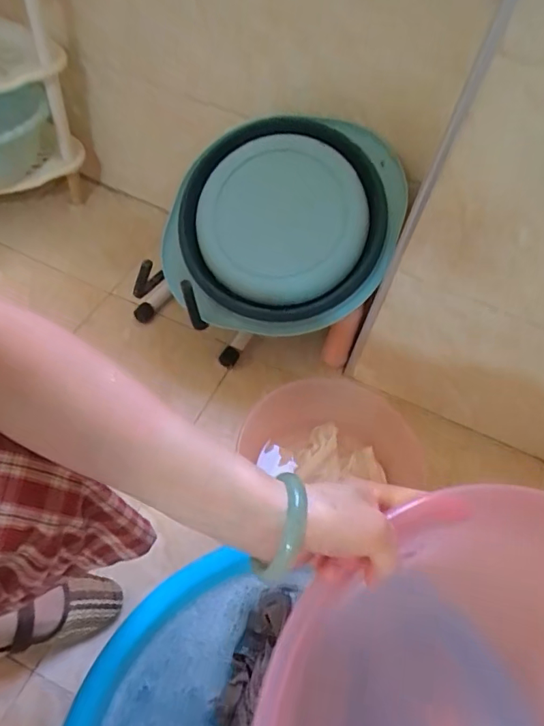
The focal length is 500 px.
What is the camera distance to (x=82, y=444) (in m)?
0.31

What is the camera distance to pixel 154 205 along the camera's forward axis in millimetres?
1157

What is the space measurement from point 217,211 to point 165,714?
2.179 feet

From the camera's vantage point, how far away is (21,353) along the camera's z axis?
0.30m

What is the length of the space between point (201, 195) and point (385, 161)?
0.989 ft

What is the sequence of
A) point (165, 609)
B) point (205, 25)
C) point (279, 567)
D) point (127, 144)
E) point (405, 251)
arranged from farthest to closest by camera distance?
point (127, 144) → point (205, 25) → point (405, 251) → point (165, 609) → point (279, 567)

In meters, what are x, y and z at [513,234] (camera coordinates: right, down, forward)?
(0.304, -0.162, 0.632)

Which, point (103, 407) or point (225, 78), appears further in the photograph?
point (225, 78)

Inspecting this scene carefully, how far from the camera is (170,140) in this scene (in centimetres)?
103.3

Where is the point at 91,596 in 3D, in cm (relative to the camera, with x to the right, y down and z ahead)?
(-24.3, 31.4, 66.7)

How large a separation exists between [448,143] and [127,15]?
0.64m

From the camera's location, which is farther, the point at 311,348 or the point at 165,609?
the point at 311,348

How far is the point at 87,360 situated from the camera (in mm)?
314

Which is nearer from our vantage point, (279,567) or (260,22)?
(279,567)

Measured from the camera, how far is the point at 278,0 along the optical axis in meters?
0.70

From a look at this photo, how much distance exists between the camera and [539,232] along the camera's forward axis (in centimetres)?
61.9

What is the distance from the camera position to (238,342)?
38.56 inches

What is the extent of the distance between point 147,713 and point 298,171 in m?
0.75

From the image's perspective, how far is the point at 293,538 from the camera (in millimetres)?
298

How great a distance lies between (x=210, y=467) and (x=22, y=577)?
0.18 meters

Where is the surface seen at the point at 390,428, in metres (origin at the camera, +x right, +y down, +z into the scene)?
(0.193, 0.106, 0.810)

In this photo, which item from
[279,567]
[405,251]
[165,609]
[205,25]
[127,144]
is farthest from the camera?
[127,144]

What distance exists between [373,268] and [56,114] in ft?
2.33
